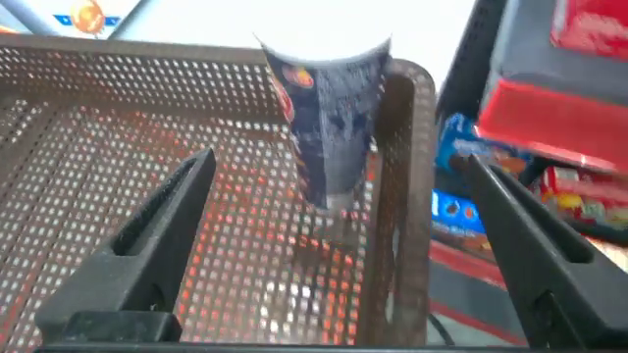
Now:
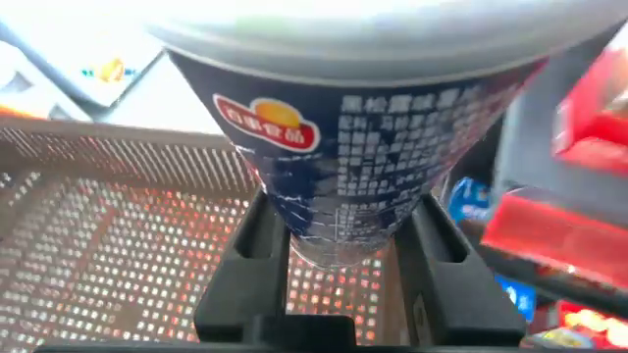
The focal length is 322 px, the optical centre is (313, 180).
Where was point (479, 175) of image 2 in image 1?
[472, 109]
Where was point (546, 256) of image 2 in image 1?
[540, 142]
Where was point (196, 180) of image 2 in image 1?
[187, 101]
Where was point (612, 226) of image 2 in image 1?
[604, 104]
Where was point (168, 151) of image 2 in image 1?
[157, 67]
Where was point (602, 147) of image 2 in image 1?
[603, 22]
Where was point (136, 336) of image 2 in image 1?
hidden
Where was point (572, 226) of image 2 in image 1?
[565, 108]
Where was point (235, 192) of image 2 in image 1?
[227, 113]
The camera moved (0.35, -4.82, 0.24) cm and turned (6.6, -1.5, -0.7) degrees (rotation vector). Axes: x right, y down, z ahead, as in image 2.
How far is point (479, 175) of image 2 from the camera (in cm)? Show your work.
Same point in image 1: (472, 109)
Lens distortion: small
Without the rotation = (472, 109) rotated by (-6.6, 1.5, 0.7) degrees = (480, 148)
Parallax in y = 148 - 175 = -27 px
Pixels from centre = 148 - 180 = -32 px
Depth = (focal length * move down - pixels from centre * move ahead) / parallax = (322 * (-4.82) - (-32) * 0.24) / (-27) = (-1552.04 - (-7.68)) / (-27) = -1544.36 / (-27) = 57.2 cm
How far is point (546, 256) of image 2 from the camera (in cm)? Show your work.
Same point in image 1: (540, 142)
Lens distortion: small
Without the rotation = (540, 142) rotated by (-6.6, 1.5, 0.7) degrees = (552, 182)
Parallax in y = 182 - 256 = -74 px
Pixels from centre = 182 - 180 = 2 px
Depth = (focal length * move down - pixels from centre * move ahead) / parallax = (322 * (-4.82) - 2 * 0.24) / (-74) = (-1552.04 - 0.48) / (-74) = -1552.52 / (-74) = 21.0 cm
